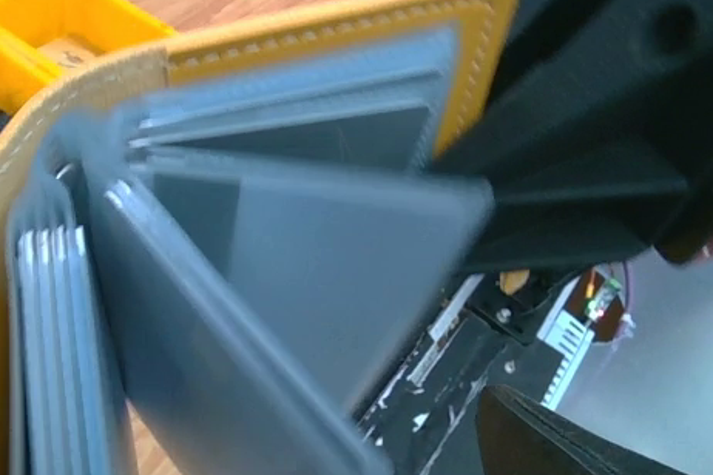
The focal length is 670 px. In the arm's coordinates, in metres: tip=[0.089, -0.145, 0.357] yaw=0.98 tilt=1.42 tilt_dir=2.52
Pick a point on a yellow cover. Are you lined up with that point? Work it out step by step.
Yellow cover: at (374, 13)
Going straight down, the gripper lands at: (280, 387)
Offset right in the image ~ -0.004 m
Offset up in the image ~ 0.025 m
Image right, in the arm's axes = (cos(yaw), sin(yaw)) = (cos(0.98), sin(0.98)) = (0.557, 0.830)
Image up, in the arm's axes = (-sin(yaw), cos(yaw)) = (-0.830, 0.557)
Move = offset right * image right + offset up * image up = -0.004 * (0.557, 0.830) + 0.025 * (-0.830, 0.557) = (-0.023, 0.011) m
New position = tip + move = (0.089, -0.145) + (-0.023, 0.011) = (0.066, -0.134) m
Distance to move = sqrt((-0.023)**2 + 0.011**2) = 0.025 m
Lined up (within 0.02 m)? 0.025 >= 0.02, so no
